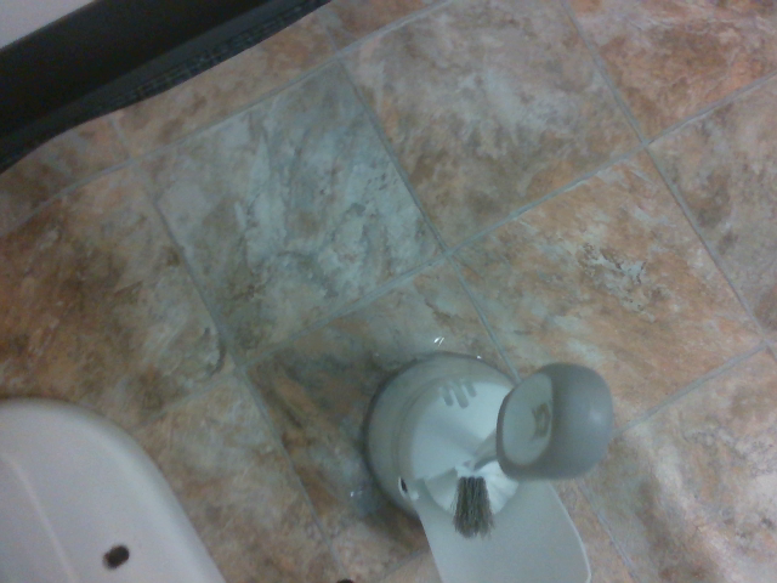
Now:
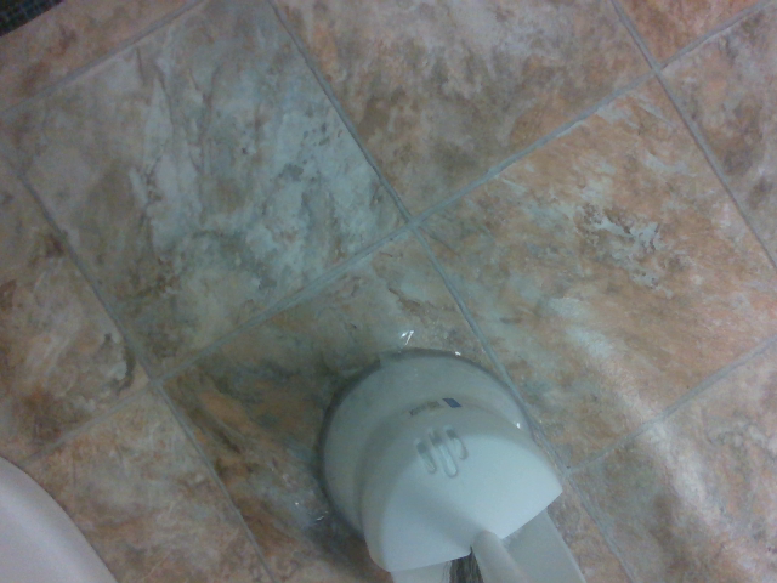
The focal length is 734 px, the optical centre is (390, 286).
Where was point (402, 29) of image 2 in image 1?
[446, 106]
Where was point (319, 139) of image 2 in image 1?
[379, 185]
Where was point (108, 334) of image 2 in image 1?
[207, 328]
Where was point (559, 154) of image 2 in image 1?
[565, 205]
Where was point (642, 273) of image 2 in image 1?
[630, 300]
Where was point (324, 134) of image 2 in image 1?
[383, 181]
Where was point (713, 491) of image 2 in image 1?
[688, 483]
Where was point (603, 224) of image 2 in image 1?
[599, 260]
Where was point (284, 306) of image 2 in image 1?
[344, 312]
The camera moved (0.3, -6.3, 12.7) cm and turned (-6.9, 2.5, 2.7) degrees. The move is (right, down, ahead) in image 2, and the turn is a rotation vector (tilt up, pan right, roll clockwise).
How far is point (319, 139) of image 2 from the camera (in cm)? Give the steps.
In image 1: (379, 185)
Lens distortion: small
Corrected for the turn = (379, 185) rotated by (6.9, -2.5, -2.7) degrees = (339, 94)
Shift in y = 94 - 139 = -45 px
Pixels from centre = 94 - 286 = -192 px
Depth = (focal length · move down - pixels from centre · move ahead) / shift = (734 · (-6.3) - (-192) · 12.7) / (-45) = (-4624.2 - (-2438.4)) / (-45) = -2185.8 / (-45) = 48.6 cm
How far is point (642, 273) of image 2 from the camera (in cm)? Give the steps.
In image 1: (630, 300)
Lens distortion: small
Corrected for the turn = (630, 300) rotated by (6.9, -2.5, -2.7) degrees = (595, 201)
Shift in y = 201 - 273 = -72 px
Pixels from centre = 201 - 286 = -85 px
Depth = (focal length · move down - pixels from centre · move ahead) / shift = (734 · (-6.3) - (-85) · 12.7) / (-72) = (-4624.2 - (-1079.5)) / (-72) = -3544.7 / (-72) = 49.2 cm
